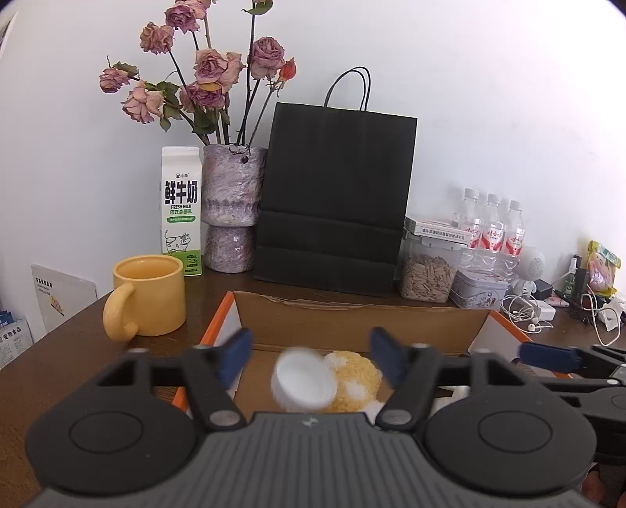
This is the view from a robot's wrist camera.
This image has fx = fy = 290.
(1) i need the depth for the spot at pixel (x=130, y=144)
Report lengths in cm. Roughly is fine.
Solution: About 60 centimeters from the camera.
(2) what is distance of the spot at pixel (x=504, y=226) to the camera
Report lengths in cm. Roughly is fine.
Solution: Somewhere near 54 centimeters.
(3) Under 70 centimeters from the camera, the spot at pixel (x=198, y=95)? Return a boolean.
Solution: true
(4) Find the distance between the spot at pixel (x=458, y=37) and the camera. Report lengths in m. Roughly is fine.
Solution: 0.46 meters.
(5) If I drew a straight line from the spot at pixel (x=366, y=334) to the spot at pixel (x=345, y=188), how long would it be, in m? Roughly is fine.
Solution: Roughly 0.26 meters in a straight line.
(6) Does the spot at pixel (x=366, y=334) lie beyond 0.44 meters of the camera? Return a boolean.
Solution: false
